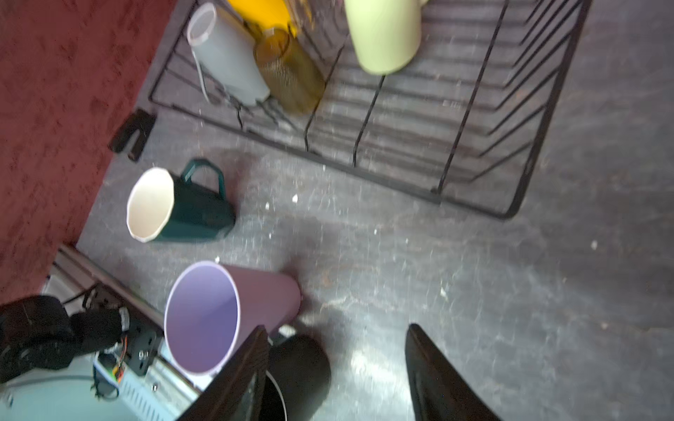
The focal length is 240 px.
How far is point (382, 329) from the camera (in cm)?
26.8
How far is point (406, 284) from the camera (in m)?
0.27
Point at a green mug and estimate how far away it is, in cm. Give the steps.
Position in the image: (174, 209)
Edge pixels: (171, 173), (185, 241)
Apparent size = sqrt((185 - 171)^2 + (241 - 173)^2) = 69 px
Physical size: about 8.3 cm
Distance from the camera = focal length * physical size / apparent size = 240 * 8.3 / 69 = 28.9 cm
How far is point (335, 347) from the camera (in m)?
0.28
